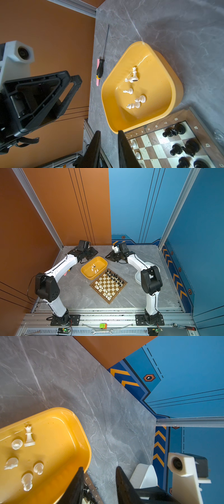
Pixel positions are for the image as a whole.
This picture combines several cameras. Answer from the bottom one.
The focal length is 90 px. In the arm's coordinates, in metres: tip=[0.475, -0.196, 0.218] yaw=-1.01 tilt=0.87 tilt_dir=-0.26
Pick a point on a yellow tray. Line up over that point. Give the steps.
Yellow tray: at (59, 438)
Going straight down, the gripper lands at: (49, 445)
Gap right in the picture ≈ 0.025 m
Gap up in the picture ≈ 0.015 m
Picture right, in the arm's axes = (cos(yaw), sin(yaw)) = (cos(-1.01), sin(-1.01)) = (0.532, -0.847)
Picture up, in the arm's axes = (-sin(yaw), cos(yaw)) = (0.847, 0.532)
Move = gap right * picture right + gap up * picture up = 0.025 * (0.532, -0.847) + 0.015 * (0.847, 0.532) = (0.026, -0.013) m
Target = tip + move = (0.475, -0.196) + (0.026, -0.013) = (0.501, -0.209) m
Length of the move = sqrt(0.026^2 + (-0.013)^2) = 0.029 m
Lined up to begin with (within 0.02 m)? 0.029 >= 0.02, so no
